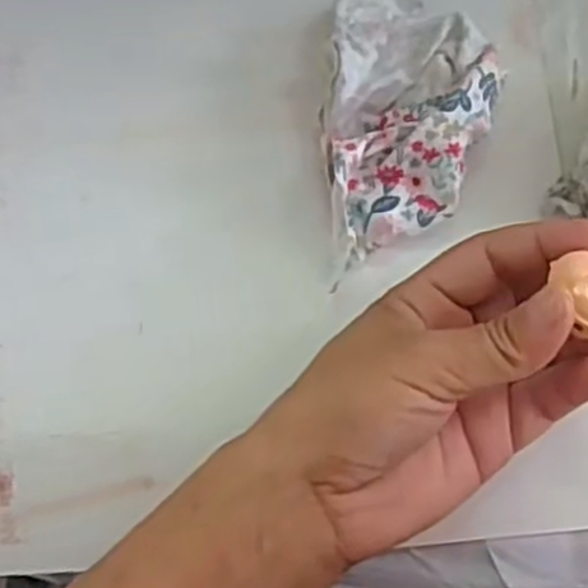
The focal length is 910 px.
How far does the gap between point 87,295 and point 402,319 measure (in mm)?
133

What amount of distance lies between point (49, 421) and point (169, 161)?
0.384 feet

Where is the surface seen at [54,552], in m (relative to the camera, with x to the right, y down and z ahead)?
(-0.089, 0.097, 0.362)

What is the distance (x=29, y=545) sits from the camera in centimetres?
36.2

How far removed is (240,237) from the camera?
381 millimetres

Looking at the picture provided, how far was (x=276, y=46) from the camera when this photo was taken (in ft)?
1.327

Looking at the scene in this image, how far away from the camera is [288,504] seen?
0.294 m

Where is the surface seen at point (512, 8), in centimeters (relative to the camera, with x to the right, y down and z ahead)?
(9.8, -12.9, 39.4)

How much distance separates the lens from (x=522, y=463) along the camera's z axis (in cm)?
34.4

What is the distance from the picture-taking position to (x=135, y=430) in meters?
0.361

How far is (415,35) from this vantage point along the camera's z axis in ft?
1.271

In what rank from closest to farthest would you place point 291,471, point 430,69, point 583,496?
point 291,471 → point 583,496 → point 430,69

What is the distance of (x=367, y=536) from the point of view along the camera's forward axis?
0.300 m

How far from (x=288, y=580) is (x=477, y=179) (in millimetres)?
177

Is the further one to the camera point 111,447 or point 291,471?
point 111,447

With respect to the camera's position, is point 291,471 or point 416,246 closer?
point 291,471

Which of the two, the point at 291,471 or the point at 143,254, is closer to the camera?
the point at 291,471

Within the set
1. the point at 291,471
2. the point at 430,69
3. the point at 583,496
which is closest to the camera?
the point at 291,471

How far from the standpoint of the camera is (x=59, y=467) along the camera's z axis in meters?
0.362

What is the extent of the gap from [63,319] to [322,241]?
0.107m

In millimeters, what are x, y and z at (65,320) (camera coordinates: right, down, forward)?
(-89, 10, 372)

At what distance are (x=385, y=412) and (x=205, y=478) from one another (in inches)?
2.58

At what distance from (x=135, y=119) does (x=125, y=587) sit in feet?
0.644
